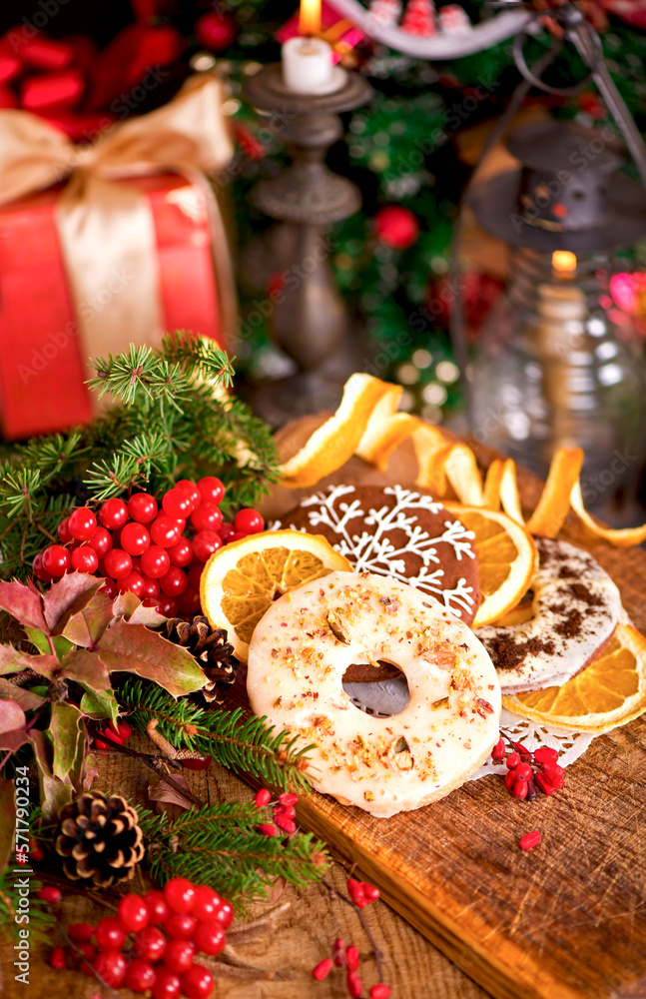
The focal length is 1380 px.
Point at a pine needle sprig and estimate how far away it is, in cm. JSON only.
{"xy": [221, 736], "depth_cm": 52.8}
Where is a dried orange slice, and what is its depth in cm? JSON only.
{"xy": [262, 578], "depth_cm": 57.2}
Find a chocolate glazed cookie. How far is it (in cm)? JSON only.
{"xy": [396, 545], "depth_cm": 58.8}
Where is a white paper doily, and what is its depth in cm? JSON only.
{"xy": [509, 724], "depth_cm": 56.0}
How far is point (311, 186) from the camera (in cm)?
79.4
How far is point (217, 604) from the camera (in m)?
0.56
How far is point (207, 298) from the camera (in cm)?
84.9
